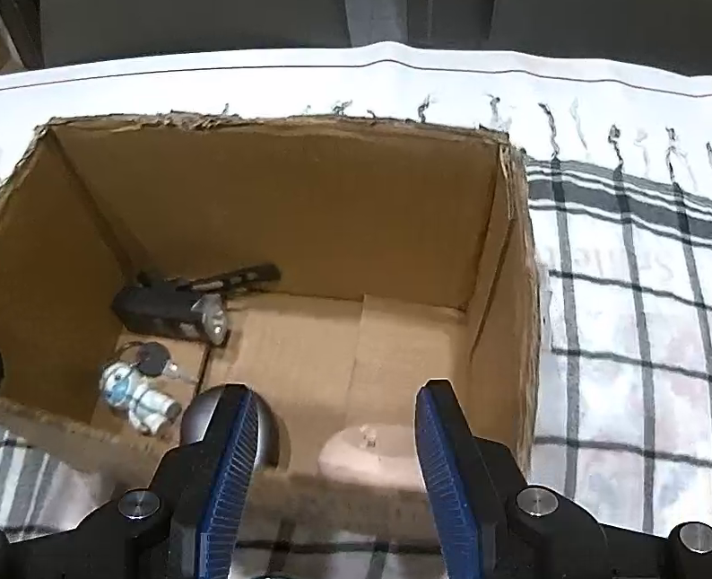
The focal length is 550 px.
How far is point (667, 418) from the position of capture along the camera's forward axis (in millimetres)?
294

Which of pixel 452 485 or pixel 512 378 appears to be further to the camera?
pixel 512 378

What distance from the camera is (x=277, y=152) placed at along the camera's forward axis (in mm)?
240

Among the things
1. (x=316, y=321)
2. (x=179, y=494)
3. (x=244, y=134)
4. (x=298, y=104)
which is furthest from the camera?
(x=298, y=104)

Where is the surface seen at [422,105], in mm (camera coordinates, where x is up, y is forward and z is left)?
(158, 458, -59)

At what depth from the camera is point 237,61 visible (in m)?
0.514

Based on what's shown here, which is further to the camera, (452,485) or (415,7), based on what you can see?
(415,7)

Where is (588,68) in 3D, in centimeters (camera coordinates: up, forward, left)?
(21.4, 48.1, -23.2)

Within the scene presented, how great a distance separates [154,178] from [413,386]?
0.593ft

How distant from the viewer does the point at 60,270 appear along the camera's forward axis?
0.890ft

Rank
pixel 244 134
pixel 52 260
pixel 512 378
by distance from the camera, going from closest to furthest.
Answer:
pixel 512 378 → pixel 244 134 → pixel 52 260

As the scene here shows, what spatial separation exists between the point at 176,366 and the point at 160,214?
92 millimetres

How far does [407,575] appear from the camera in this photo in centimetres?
26.1

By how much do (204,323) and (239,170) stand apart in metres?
0.098

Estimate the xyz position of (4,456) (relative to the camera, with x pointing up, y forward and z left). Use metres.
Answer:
(-0.113, 0.298, 0.227)

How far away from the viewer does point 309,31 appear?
1.684ft

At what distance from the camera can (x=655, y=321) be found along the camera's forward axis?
33.1cm

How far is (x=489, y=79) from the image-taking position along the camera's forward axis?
47.7cm

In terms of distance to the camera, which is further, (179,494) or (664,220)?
(664,220)

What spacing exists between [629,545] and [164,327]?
0.291m

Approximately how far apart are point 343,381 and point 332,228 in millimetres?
91

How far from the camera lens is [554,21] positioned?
0.502 m

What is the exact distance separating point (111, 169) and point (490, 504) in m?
0.256
